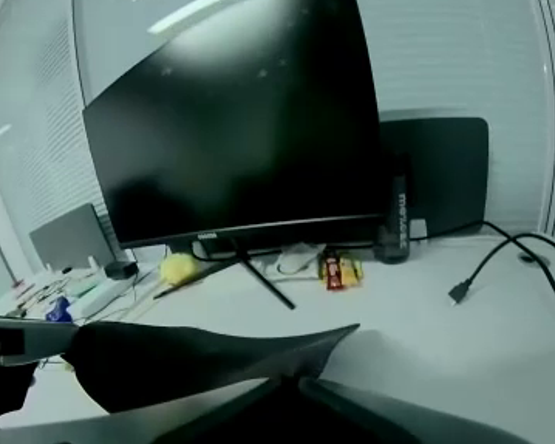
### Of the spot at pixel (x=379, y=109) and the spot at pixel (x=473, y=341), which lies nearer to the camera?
That's the spot at pixel (x=473, y=341).

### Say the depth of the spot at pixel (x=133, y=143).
427 millimeters or so.

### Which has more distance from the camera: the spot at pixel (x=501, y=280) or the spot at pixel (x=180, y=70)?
The spot at pixel (x=180, y=70) is further away.

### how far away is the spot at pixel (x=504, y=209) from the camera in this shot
The spot at pixel (x=504, y=209) sits about 404 millimeters away.

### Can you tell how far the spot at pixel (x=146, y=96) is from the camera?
Close to 388 millimeters.

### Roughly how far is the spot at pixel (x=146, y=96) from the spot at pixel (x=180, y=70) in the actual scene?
Estimated: 88 millimeters.

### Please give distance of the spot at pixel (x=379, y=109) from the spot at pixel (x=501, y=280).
It's about 393 millimeters.

